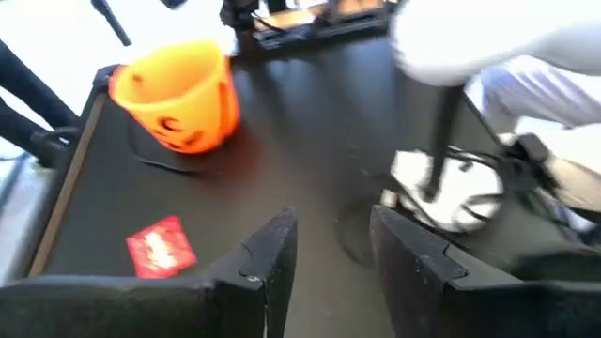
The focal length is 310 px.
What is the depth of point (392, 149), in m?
0.488
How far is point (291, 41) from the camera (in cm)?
68.0
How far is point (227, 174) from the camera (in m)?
0.507
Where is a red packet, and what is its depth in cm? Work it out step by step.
Position in the image: (160, 247)
Edge pixels: (134, 262), (186, 239)
Span in the image = √((186 − 134)² + (262 − 239)²) = 57 px
Actual span ≈ 8.0 cm
Depth = focal length × actual span ÷ span in the image = 310 × 8.0 ÷ 57 = 43.5 cm
